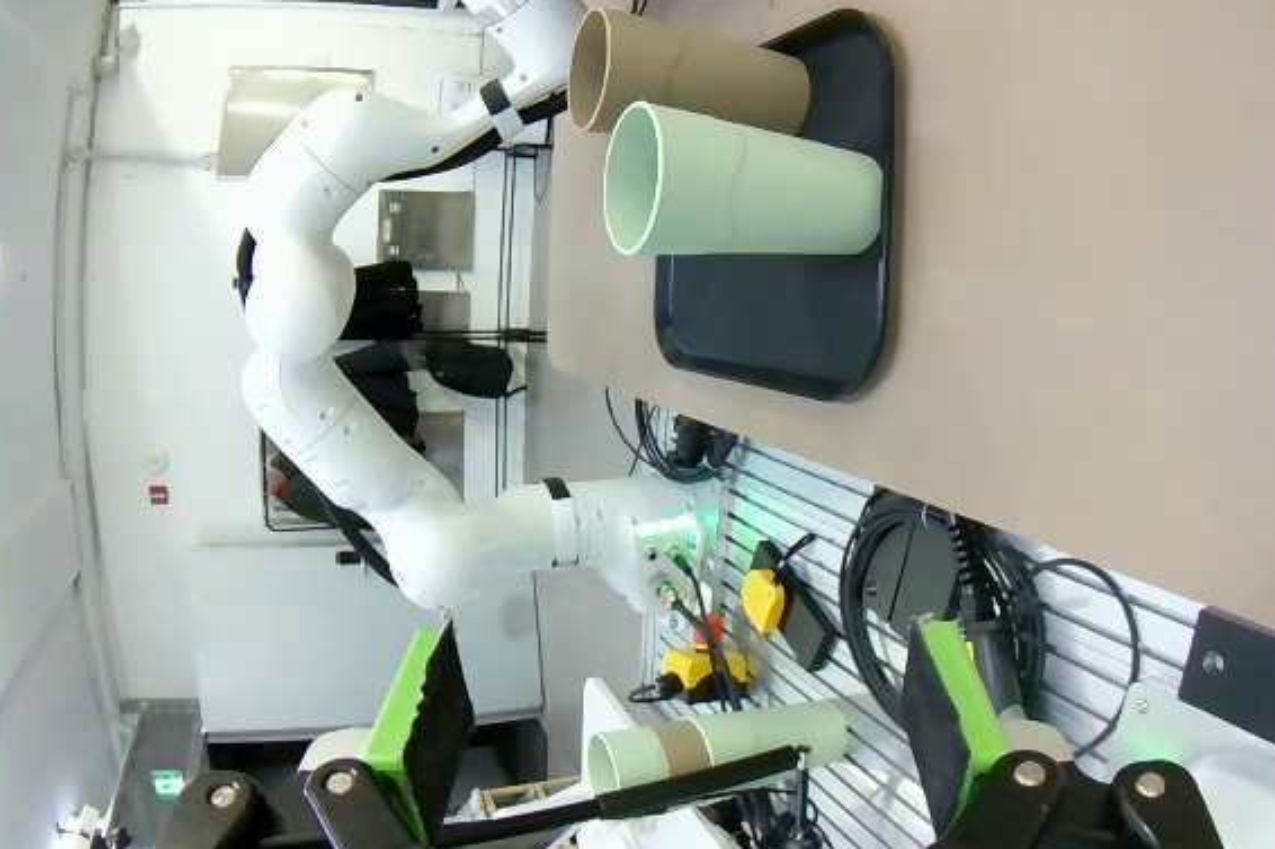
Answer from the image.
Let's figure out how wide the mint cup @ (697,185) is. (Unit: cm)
Probably around 7.3 centimeters.
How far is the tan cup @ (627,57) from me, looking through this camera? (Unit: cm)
48.0 centimeters.
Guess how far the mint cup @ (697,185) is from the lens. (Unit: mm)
The mint cup @ (697,185) sits about 419 millimeters away.
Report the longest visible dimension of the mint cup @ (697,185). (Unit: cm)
Around 17.0 centimeters, longest side.
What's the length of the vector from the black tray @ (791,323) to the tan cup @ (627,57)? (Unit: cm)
About 22.4 centimeters.
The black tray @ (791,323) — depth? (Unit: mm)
Estimated at 589 millimeters.
